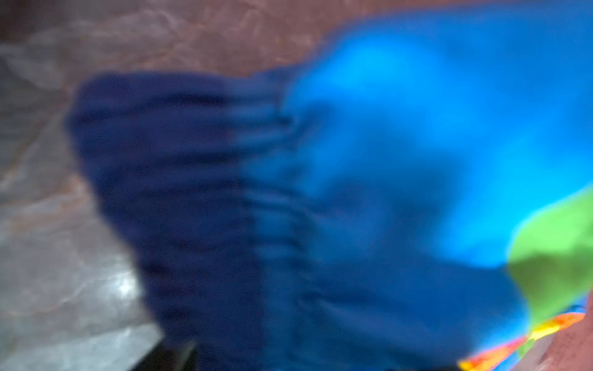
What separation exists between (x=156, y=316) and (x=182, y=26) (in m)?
0.10

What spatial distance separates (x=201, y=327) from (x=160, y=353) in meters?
0.02

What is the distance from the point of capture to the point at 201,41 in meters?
0.07

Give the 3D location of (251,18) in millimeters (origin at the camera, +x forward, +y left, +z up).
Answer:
(70, 14, 52)

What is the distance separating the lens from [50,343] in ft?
0.24

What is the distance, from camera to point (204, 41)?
0.219ft

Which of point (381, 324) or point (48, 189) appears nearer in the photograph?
point (48, 189)

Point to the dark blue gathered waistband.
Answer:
[179, 192]

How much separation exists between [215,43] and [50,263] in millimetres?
86

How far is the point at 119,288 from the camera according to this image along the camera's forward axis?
7.8cm

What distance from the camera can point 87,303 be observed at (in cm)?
7.6

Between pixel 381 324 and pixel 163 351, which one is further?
pixel 381 324

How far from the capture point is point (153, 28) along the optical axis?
6.1 cm

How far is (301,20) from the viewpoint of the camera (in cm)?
7.6

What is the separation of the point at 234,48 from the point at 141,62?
0.03m

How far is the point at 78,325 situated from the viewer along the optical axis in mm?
76

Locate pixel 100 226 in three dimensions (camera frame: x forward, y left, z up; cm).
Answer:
(7.0, 6.6, -1.3)
